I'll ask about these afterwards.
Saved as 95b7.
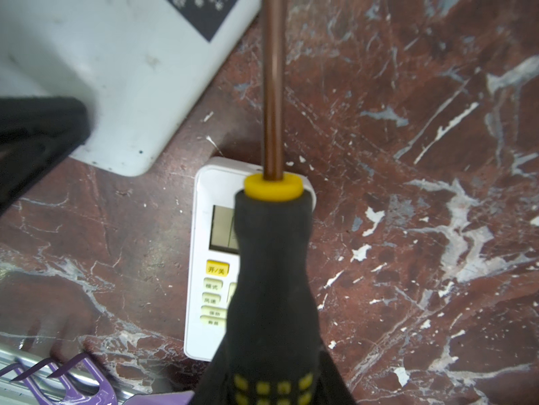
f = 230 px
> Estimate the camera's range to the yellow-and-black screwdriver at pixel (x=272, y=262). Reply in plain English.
Relative to the camera, the yellow-and-black screwdriver at pixel (x=272, y=262) sits at a depth of 5.1 centimeters.
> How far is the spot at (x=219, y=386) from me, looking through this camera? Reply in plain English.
From the viewpoint of this photo, the spot at (x=219, y=386) is 6.3 centimeters away.
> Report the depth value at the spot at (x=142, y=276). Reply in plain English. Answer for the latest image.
From where the picture was taken, the spot at (x=142, y=276) is about 14.5 centimeters away.
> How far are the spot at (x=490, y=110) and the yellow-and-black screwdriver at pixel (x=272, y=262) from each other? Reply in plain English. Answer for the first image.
The Euclidean distance from the spot at (x=490, y=110) to the yellow-and-black screwdriver at pixel (x=272, y=262) measures 12.0 centimeters.
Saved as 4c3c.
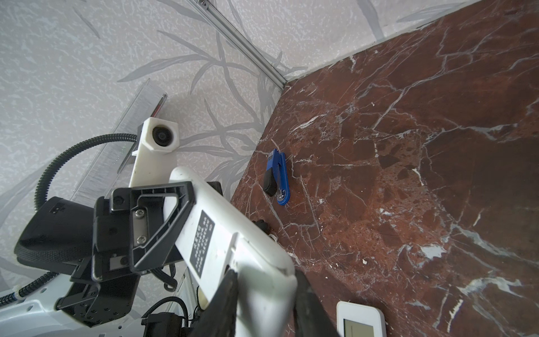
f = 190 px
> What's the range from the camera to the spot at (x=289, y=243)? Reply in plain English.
The spot at (x=289, y=243) sits 38.4 centimeters from the camera.
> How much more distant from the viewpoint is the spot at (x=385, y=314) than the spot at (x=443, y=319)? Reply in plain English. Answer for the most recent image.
The front-to-back separation from the spot at (x=443, y=319) back to the spot at (x=385, y=314) is 3.6 centimeters.
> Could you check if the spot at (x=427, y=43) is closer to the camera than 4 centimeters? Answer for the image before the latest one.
Nope
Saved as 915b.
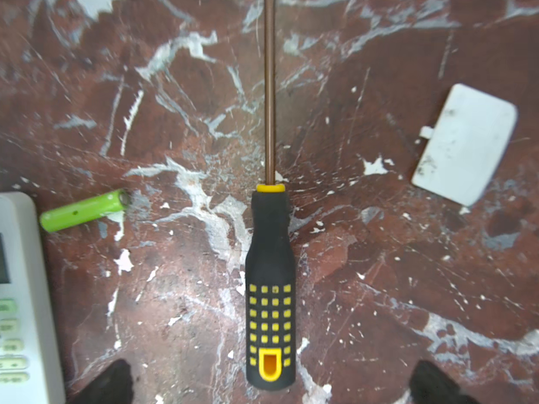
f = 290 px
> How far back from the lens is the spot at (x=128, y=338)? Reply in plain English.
The spot at (x=128, y=338) appears at a camera distance of 16.6 centimeters.
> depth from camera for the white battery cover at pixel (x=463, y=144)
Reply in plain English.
The depth of the white battery cover at pixel (x=463, y=144) is 14.3 centimeters.
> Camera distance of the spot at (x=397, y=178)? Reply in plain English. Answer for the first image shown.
The spot at (x=397, y=178) sits 11.5 centimeters from the camera.
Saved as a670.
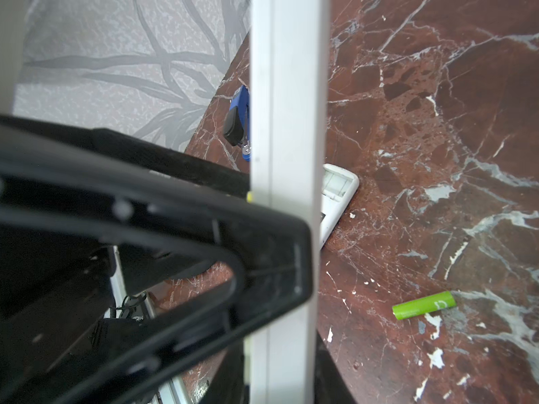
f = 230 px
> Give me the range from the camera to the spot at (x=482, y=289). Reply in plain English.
The spot at (x=482, y=289) appears at a camera distance of 16.1 centimeters.
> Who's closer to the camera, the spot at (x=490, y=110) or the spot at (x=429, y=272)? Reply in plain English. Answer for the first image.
Of the two, the spot at (x=490, y=110) and the spot at (x=429, y=272), the one nearest the camera is the spot at (x=490, y=110).
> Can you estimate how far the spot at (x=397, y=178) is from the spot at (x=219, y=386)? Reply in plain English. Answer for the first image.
distance from the spot at (x=219, y=386) to the spot at (x=397, y=178) is roughly 11.1 centimeters
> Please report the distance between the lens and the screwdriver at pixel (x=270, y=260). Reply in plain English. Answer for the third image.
The distance from the camera to the screwdriver at pixel (x=270, y=260) is 13.6 centimeters.
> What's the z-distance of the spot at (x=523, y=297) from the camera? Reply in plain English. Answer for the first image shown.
From the look of it, the spot at (x=523, y=297) is 15.0 centimeters from the camera.
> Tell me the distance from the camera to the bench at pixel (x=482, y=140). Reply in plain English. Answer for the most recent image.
Relative to the camera, the bench at pixel (x=482, y=140) sits at a depth of 19.3 centimeters.
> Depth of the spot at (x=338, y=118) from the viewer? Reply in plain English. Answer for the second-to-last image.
The distance between the lens and the spot at (x=338, y=118) is 14.8 centimeters.
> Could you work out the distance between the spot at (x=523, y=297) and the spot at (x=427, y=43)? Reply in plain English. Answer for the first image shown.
A straight line from the spot at (x=523, y=297) to the spot at (x=427, y=43) would be 16.7 centimeters long.
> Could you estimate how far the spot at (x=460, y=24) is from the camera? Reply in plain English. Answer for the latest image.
The range from the camera to the spot at (x=460, y=24) is 24.1 centimeters.
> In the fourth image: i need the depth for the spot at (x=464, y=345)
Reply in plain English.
The spot at (x=464, y=345) has a depth from the camera of 15.7 centimeters.
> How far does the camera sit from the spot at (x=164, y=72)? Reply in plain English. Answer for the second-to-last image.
Measured from the camera, the spot at (x=164, y=72) is 14.7 centimeters away.
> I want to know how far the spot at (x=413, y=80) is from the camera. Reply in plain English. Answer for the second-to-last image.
Seen from the camera, the spot at (x=413, y=80) lies at a depth of 14.5 centimeters.
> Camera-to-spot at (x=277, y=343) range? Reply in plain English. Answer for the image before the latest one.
Measured from the camera, the spot at (x=277, y=343) is 13.7 centimeters away.
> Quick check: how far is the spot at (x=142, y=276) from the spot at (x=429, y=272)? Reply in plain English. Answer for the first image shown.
The spot at (x=429, y=272) lies at a distance from the spot at (x=142, y=276) of about 18.0 centimeters.
